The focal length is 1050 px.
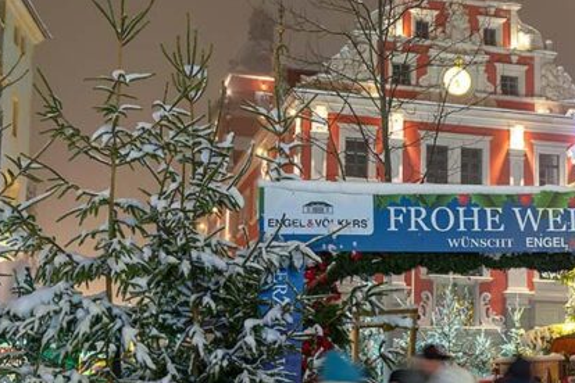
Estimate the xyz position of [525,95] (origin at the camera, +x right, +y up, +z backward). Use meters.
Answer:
(10.28, 4.20, -45.10)

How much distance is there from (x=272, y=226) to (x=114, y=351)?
1.73 m

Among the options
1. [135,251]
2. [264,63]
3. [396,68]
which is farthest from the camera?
[264,63]

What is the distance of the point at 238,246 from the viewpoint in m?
9.14

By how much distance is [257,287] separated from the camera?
8.82 m

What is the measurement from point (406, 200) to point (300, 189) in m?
0.97

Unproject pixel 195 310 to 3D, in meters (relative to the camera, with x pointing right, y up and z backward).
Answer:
(-0.74, -0.97, -8.70)

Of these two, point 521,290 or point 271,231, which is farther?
point 521,290

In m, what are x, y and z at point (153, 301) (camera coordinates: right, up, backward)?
(-1.06, -0.89, -8.67)

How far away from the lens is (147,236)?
8.69 meters

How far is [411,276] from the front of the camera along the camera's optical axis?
142 feet

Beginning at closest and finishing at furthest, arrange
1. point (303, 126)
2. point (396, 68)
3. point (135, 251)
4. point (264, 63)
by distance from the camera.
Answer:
point (135, 251), point (396, 68), point (303, 126), point (264, 63)

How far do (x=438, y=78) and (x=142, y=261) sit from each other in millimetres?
35692

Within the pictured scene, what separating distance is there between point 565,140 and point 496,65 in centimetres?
442

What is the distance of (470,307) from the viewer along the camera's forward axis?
42.1 metres

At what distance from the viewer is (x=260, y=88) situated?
52249 mm

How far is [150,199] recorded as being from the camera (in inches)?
344

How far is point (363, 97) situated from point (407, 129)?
2.10 metres

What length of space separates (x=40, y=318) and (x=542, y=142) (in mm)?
38667

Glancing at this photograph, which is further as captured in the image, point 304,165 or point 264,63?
point 264,63

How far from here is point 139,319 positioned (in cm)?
855

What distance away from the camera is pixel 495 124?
4456 centimetres

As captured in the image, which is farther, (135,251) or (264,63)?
(264,63)
